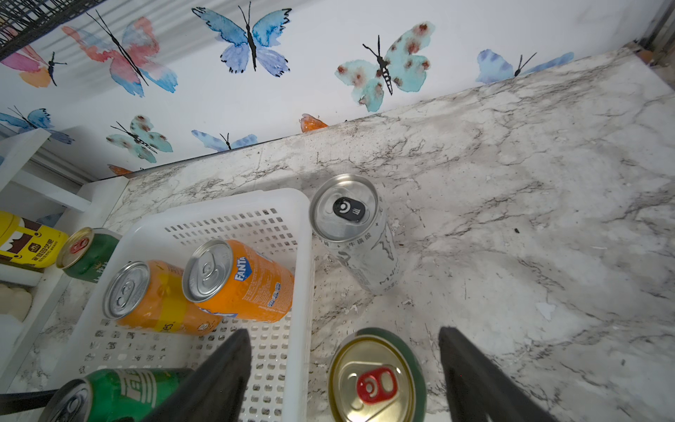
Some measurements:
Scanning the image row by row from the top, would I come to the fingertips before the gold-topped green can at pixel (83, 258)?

no

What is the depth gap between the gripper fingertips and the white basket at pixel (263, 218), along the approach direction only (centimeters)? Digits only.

18.0

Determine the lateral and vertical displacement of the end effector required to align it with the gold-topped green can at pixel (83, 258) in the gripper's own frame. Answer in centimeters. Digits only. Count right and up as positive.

-32.1, -9.4

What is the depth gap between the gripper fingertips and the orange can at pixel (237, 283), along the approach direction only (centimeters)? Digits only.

9.7

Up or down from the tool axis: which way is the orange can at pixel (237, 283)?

down

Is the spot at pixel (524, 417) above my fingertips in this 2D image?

no

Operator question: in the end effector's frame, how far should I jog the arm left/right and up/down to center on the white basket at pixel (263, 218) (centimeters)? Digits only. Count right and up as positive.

-9.0, -4.5

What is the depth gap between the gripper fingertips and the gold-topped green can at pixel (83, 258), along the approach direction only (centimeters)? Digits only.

17.2

